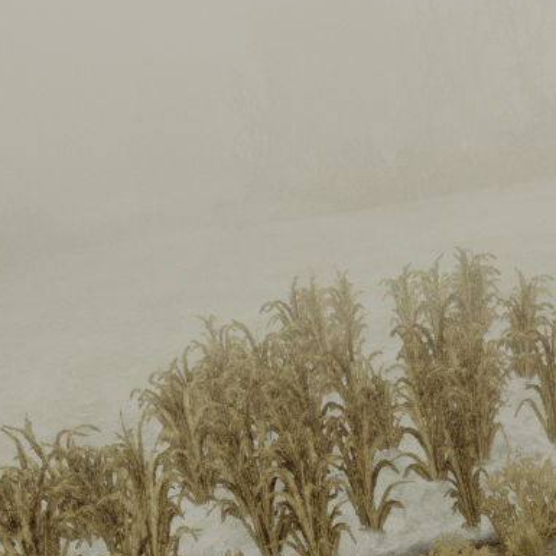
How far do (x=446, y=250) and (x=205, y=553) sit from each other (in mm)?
12903

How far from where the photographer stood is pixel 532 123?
89.7ft

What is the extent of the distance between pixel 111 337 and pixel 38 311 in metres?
7.56

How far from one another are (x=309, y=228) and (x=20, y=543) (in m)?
22.6

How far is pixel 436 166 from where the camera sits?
2551 cm

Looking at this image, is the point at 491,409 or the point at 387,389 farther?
the point at 387,389

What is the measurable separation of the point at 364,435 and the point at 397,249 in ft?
43.8

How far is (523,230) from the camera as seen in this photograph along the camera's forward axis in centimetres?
1565

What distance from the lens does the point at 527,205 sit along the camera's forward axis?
19.1m

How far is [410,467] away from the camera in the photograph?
4831 mm

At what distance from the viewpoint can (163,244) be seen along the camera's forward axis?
1273 inches

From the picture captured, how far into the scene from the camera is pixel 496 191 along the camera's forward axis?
2370cm

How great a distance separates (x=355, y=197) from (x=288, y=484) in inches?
1032

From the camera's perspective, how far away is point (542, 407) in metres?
6.04

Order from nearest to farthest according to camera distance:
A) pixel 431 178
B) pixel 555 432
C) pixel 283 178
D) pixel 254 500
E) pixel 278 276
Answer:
1. pixel 254 500
2. pixel 555 432
3. pixel 278 276
4. pixel 431 178
5. pixel 283 178

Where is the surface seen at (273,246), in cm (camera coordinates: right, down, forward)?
(-10, -144, 2284)

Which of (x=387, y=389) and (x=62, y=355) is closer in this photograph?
(x=387, y=389)

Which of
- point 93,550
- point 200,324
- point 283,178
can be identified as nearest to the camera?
point 93,550

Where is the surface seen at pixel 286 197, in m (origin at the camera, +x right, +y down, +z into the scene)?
(0.72, -5.08, 30.71)

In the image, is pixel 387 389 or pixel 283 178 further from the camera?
pixel 283 178

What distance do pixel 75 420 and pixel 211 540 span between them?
547 cm

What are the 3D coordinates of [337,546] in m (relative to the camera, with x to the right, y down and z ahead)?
(0.52, 2.35, 3.77)
